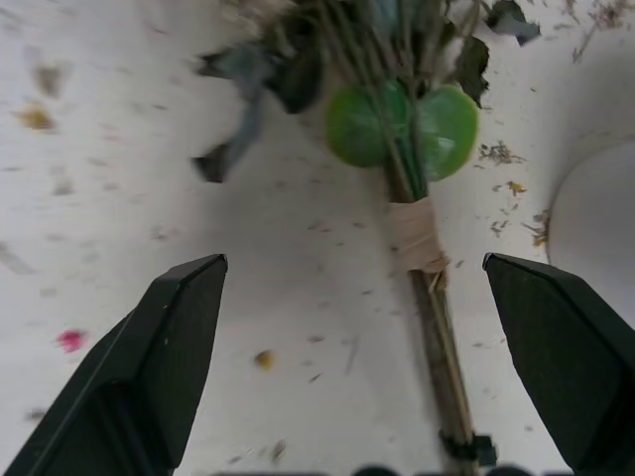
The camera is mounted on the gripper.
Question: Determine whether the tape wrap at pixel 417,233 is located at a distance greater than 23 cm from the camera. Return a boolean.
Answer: false

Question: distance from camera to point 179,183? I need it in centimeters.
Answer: 13.3 cm, roughly.

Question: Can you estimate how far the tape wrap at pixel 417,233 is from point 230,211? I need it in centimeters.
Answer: The distance is about 6.3 cm.

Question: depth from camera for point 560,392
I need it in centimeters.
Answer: That's 7.3 cm.

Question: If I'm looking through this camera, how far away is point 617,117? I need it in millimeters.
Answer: It's 161 mm away.

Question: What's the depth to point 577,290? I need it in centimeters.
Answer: 7.3 cm or so.

